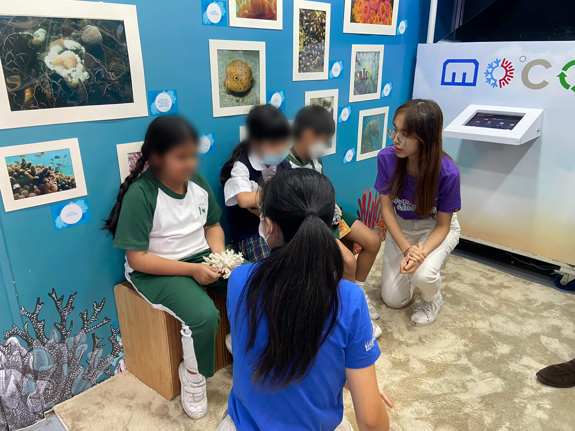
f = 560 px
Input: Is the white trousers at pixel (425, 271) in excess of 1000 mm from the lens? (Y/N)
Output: Y
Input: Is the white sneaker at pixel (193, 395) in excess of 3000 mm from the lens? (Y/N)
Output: N
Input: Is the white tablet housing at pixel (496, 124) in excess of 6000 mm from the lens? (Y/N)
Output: N
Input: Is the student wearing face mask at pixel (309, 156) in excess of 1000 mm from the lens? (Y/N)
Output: Y
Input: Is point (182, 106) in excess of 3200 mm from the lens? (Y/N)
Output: N
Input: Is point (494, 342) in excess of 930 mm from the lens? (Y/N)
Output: Y
